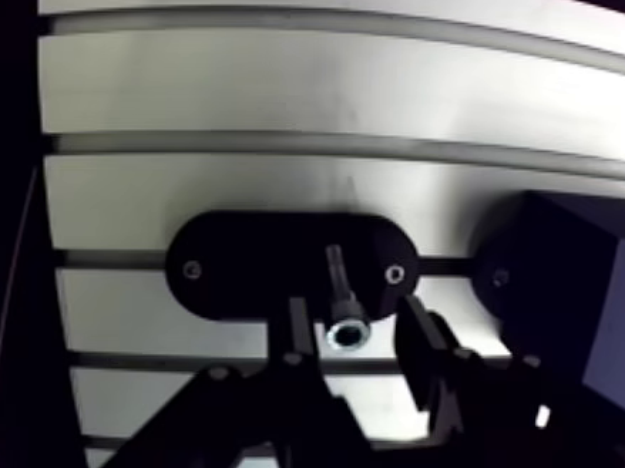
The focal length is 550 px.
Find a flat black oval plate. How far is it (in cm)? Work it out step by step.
Pixel: (242, 268)
Edge pixels: (165, 264), (420, 270)
Size in the image = √((420 − 165)² + (270 − 264)²) = 255 px
Actual size ≈ 10.4 cm
Distance from the camera = focal length × actual size / size in the image = 550 × 10.4 / 255 = 22.4 cm
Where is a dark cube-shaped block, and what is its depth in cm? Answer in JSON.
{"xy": [605, 315], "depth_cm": 16.1}
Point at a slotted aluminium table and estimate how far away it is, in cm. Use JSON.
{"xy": [301, 96], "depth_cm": 20.5}
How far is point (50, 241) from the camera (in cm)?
22.6
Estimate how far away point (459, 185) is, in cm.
21.8
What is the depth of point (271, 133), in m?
0.216
